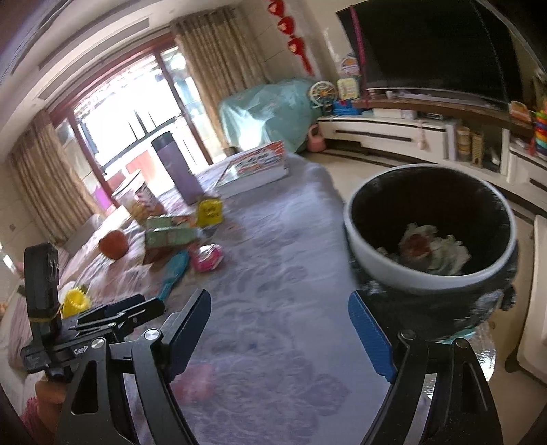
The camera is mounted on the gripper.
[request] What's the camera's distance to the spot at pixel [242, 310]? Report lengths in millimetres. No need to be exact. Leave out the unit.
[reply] 192
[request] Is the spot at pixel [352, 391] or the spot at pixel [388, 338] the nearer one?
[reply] spot at pixel [388, 338]
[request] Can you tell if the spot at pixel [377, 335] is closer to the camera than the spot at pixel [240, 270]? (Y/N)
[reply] Y
